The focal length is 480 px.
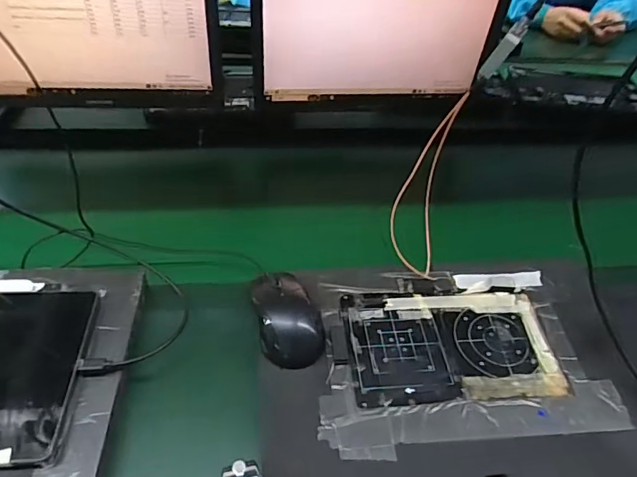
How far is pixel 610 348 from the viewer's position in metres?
0.492

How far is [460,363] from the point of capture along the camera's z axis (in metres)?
0.481

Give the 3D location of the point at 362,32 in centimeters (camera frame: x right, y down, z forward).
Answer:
(6.2, -29.5, 68.9)

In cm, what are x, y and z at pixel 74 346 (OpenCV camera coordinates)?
(-22.5, 10.0, 44.4)

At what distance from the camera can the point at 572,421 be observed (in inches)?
17.59

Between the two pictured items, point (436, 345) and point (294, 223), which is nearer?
point (436, 345)

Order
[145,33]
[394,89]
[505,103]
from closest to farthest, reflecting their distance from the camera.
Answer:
[145,33] < [394,89] < [505,103]

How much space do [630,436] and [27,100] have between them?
88.5 cm

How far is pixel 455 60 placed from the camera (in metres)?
0.729

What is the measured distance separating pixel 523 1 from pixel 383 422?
1.172m

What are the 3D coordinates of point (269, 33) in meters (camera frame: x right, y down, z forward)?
(-0.069, -0.285, 0.669)

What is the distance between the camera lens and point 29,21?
2.110 ft

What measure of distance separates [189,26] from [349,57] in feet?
0.760

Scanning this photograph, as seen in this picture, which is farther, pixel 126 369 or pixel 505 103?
pixel 505 103

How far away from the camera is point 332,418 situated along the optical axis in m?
0.430

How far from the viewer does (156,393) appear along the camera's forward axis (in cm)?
46.7

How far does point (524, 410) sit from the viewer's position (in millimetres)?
449

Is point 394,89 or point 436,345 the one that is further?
point 394,89

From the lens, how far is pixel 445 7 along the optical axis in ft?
2.194

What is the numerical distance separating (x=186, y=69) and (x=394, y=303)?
456 mm

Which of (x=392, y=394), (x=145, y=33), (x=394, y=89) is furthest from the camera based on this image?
(x=394, y=89)

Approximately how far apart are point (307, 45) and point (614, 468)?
62.7 centimetres

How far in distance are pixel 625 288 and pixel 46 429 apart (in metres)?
0.744
